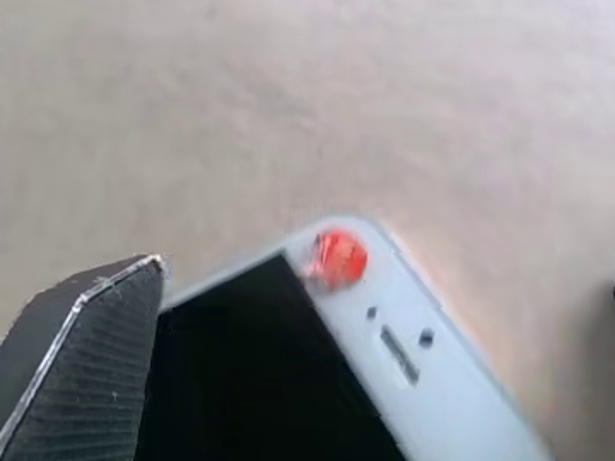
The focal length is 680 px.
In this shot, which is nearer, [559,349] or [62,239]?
[559,349]

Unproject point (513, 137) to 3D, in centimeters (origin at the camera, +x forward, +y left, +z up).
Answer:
(12.8, -4.0, 1.8)

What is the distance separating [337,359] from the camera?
10.2cm

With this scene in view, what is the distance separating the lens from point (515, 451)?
90mm

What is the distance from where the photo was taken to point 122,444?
8.2 centimetres

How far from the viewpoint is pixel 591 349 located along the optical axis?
10.2cm

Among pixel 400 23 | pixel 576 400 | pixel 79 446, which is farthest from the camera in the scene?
pixel 400 23

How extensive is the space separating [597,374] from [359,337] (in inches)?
1.42

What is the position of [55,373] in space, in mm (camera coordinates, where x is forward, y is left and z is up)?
(67, 25, -14)

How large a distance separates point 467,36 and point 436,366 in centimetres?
7.9

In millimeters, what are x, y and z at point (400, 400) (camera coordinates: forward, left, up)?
(97, -13, -24)

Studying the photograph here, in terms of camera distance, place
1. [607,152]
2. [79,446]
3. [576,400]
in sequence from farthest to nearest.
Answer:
[607,152] → [576,400] → [79,446]

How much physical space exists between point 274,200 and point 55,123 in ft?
0.17

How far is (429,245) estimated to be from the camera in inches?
4.63

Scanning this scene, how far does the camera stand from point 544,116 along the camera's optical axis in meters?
0.13

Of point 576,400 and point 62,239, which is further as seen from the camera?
point 62,239

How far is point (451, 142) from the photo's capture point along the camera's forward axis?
0.13m

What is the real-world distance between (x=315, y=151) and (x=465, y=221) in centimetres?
3.3

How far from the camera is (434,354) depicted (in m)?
0.10

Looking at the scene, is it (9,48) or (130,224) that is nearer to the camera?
(130,224)

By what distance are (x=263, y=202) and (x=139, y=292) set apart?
0.04m

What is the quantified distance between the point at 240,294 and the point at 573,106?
2.95 inches

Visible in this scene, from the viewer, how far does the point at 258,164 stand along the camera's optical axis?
5.21 inches
